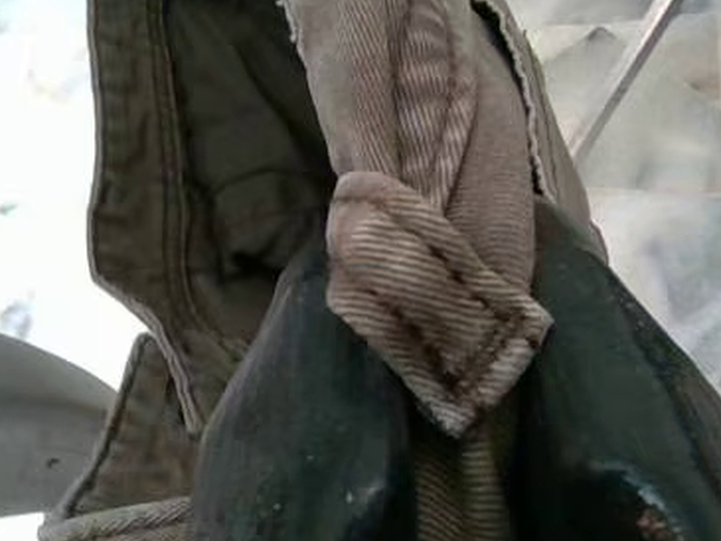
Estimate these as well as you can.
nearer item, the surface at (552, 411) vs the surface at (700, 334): the surface at (552, 411)
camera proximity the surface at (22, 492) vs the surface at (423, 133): the surface at (423, 133)
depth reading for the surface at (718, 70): 110.7 cm
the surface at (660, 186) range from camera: 102.7 cm
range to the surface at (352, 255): 6.3 cm
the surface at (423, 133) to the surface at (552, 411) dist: 3.0 cm
